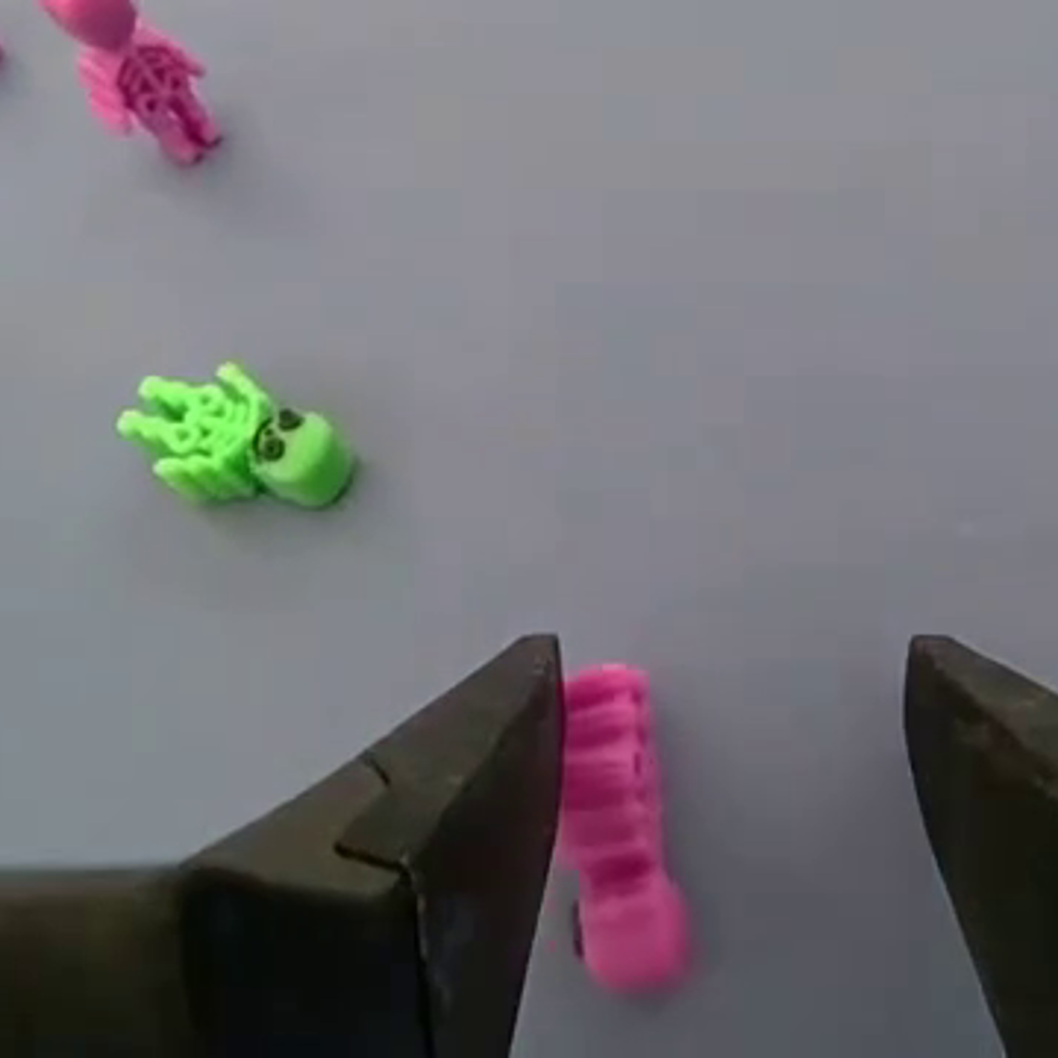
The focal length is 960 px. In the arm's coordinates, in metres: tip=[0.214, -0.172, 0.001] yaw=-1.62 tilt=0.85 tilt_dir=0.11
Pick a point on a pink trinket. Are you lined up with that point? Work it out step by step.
Pink trinket: pixel (621, 824)
Where the gripper would land if it went straight down: (742, 713)
Gap right in the picture: about -0.013 m
Gap up in the picture: about -0.014 m
Picture right, in the arm's axes = (cos(yaw), sin(yaw)) = (cos(-1.62), sin(-1.62)) = (-0.049, -0.999)
Picture up, in the arm's axes = (-sin(yaw), cos(yaw)) = (0.999, -0.049)
Move = gap right * picture right + gap up * picture up = -0.013 * (-0.049, -0.999) + (-0.014) * (0.999, -0.049) = (-0.013, 0.014) m
New position = tip + move = (0.214, -0.172) + (-0.013, 0.014) = (0.201, -0.158) m
Length of the move = sqrt((-0.013)^2 + 0.014^2) = 0.019 m
Lined up (within 0.02 m)? 0.019 < 0.02, so yes
